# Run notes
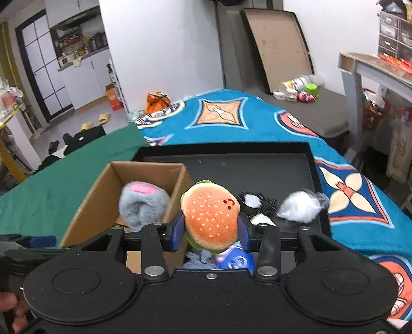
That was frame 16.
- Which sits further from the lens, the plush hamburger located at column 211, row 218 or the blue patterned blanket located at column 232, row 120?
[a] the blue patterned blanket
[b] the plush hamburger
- a
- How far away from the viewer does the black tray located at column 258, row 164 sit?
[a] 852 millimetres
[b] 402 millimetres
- b
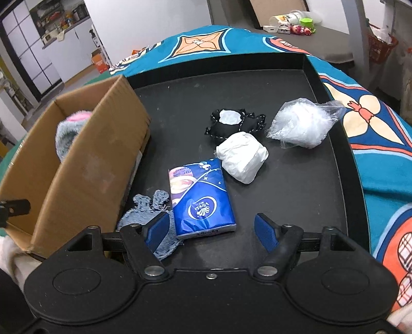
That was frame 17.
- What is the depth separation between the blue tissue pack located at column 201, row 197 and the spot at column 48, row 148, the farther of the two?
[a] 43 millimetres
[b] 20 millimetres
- a
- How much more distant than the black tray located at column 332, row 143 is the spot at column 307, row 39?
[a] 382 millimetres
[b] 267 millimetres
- b
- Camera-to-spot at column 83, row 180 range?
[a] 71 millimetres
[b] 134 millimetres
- b
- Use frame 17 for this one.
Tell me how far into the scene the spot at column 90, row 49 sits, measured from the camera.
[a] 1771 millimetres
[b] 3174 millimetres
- a
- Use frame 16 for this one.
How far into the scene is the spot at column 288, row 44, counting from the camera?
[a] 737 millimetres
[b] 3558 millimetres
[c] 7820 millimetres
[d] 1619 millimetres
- a
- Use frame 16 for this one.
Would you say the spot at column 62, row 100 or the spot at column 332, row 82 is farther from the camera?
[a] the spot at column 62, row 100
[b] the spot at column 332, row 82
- a
